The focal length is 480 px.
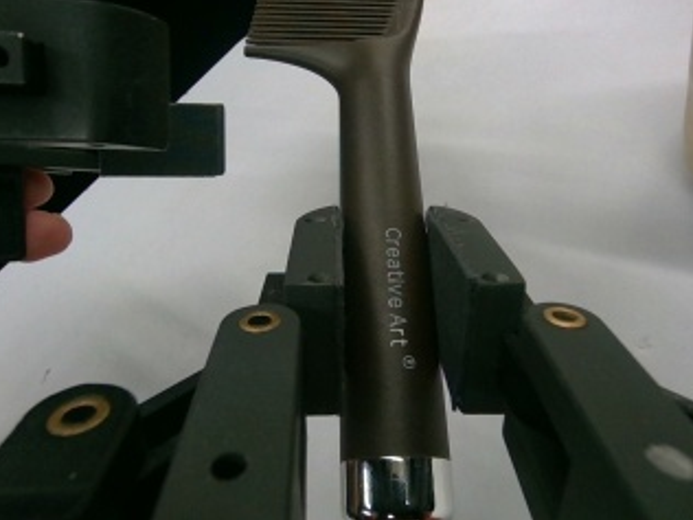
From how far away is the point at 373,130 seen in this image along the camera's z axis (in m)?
0.097

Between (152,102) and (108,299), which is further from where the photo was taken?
(108,299)

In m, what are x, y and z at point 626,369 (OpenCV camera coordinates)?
(0.036, 0.014, 0.060)

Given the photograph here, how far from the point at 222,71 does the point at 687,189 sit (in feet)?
1.294

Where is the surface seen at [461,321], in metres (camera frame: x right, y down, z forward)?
(0.018, 0.010, 0.076)

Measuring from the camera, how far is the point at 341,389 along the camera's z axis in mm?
78

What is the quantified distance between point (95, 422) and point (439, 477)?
0.052 m

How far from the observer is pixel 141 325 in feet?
0.821

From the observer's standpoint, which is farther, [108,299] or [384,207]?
[108,299]

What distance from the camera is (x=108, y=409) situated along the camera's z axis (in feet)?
0.193

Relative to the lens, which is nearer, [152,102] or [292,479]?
[292,479]

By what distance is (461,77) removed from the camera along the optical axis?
27.4 cm

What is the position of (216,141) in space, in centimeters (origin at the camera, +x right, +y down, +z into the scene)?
(-4.3, -3.9, 15.6)

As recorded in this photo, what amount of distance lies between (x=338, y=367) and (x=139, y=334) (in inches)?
7.91

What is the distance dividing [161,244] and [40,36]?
0.752 ft

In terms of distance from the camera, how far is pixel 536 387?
6.5 centimetres

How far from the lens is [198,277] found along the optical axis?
256mm

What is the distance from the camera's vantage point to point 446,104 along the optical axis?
10.40 inches

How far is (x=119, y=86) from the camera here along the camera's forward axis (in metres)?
0.078

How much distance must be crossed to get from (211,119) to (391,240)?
93mm

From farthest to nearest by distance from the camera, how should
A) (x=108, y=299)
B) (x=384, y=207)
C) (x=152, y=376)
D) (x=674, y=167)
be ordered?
(x=108, y=299)
(x=152, y=376)
(x=674, y=167)
(x=384, y=207)

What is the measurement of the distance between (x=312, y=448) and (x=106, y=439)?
0.401 ft

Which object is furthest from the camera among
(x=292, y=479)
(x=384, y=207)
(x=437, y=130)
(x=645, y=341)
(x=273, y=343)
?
(x=437, y=130)
